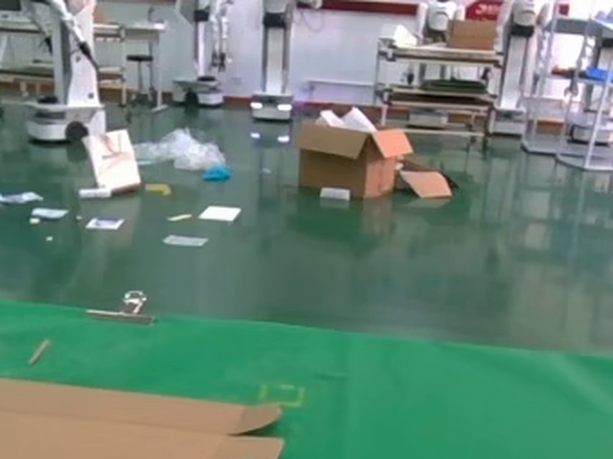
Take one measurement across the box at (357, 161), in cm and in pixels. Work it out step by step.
True size ≈ 56.2 cm
Edge pixels: (301, 156), (396, 166)
Size in the image = √((396 − 301)² + (166 − 156)²) = 96 px
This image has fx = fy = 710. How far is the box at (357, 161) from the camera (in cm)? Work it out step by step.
Depth = focal length × true size / size in the image = 710 × 56.2 / 96 = 415.6 cm
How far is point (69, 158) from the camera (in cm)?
440.1
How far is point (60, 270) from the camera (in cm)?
289.8
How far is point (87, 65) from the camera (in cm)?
461.9
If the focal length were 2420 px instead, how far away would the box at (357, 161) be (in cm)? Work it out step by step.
Depth = focal length × true size / size in the image = 2420 × 56.2 / 96 = 1416.7 cm
